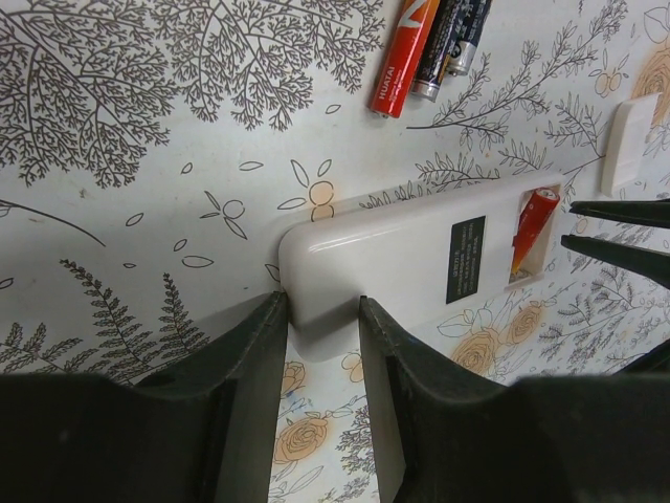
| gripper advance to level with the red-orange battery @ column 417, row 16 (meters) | 0.055 |
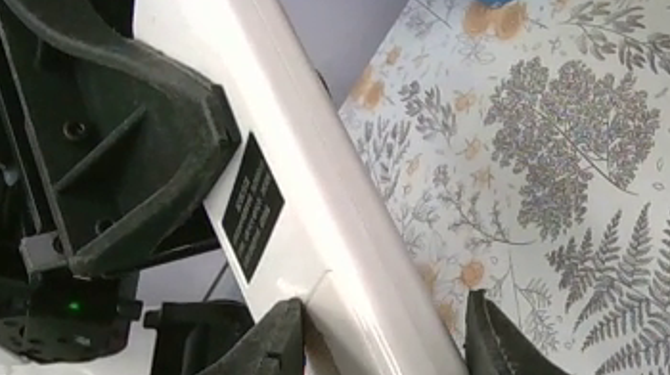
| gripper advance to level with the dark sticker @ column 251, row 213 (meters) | 0.021 |
